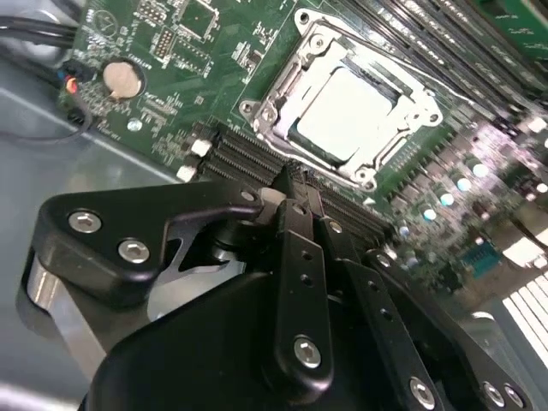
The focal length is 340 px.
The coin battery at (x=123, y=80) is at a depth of 19 centimetres.
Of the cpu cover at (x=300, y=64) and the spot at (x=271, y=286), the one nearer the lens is the spot at (x=271, y=286).
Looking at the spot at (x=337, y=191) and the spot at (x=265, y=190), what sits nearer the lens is the spot at (x=265, y=190).
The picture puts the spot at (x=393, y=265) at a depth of 12 centimetres.
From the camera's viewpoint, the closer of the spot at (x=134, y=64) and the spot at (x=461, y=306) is the spot at (x=134, y=64).
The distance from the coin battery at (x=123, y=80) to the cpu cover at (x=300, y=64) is 10 centimetres.
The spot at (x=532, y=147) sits 21 centimetres from the camera.
